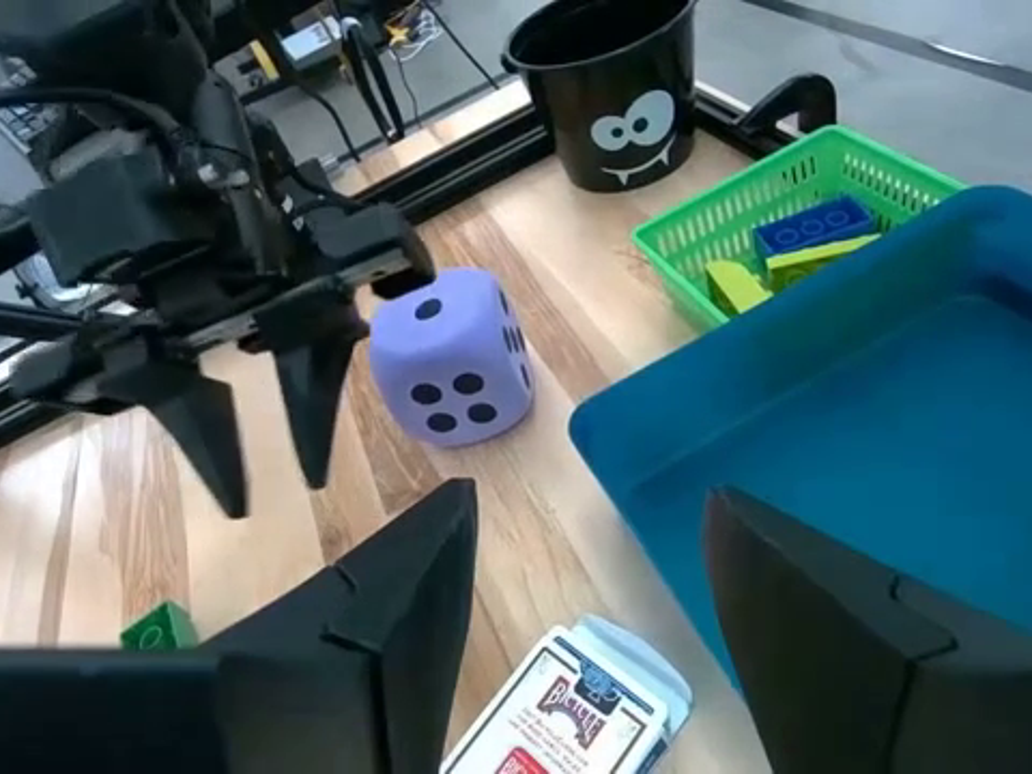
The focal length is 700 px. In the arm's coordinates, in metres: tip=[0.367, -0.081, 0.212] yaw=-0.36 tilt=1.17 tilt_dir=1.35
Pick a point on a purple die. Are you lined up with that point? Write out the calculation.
Purple die: at (450, 368)
Going straight down, the gripper lands: below the image
Gap right in the image ≈ -0.103 m
Gap up in the image ≈ 0.217 m
Image right, in the arm's axes = (cos(yaw), sin(yaw)) = (cos(-0.36), sin(-0.36)) = (0.936, -0.352)
Image up, in the arm's axes = (-sin(yaw), cos(yaw)) = (0.352, 0.936)
Move = gap right × image right + gap up × image up = -0.103 × (0.936, -0.352) + 0.217 × (0.352, 0.936) = (-0.020, 0.239) m
New position = tip + move = (0.367, -0.081) + (-0.020, 0.239) = (0.347, 0.158) m
Length of the move = √((-0.020)² + 0.239²) = 0.240 m
Lined up (within 0.02 m)? 0.240 ≥ 0.02, so no
